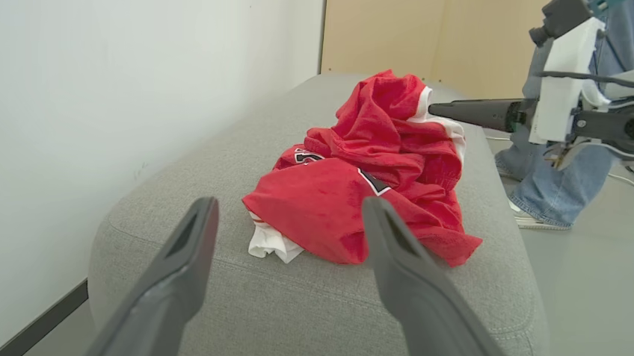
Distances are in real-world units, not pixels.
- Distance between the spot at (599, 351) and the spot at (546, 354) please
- The distance is about 50.3 centimetres.
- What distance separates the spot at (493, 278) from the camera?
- The depth is 40.3 centimetres.
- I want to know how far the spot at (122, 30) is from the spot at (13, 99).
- They're about 25.9 centimetres apart.
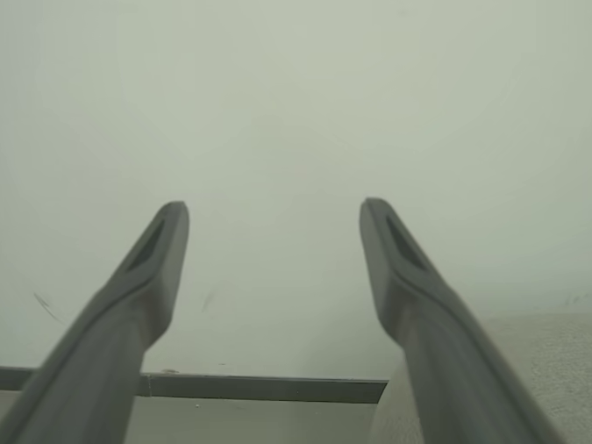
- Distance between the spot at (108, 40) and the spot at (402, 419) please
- The distance is about 54.6 centimetres.
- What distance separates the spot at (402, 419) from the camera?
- The depth is 39.9 centimetres.
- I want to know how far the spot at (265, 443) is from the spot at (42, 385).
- They're about 72.1 centimetres apart.
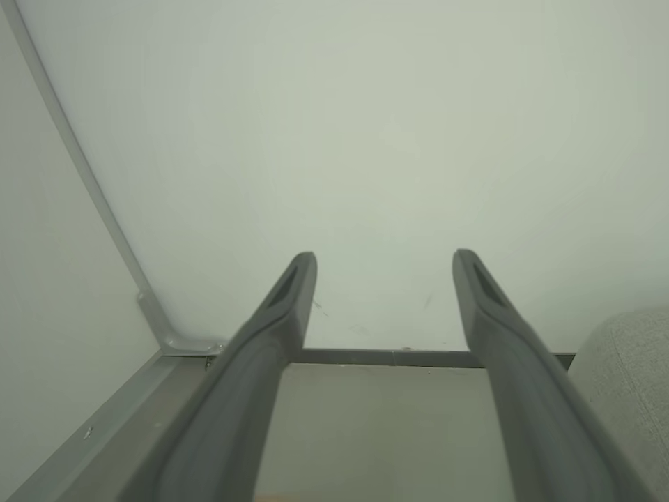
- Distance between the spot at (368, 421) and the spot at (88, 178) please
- The distance is about 87.4 centimetres.
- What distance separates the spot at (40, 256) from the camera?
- The depth is 77.5 centimetres.
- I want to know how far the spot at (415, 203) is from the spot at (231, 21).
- They're about 45.8 centimetres apart.
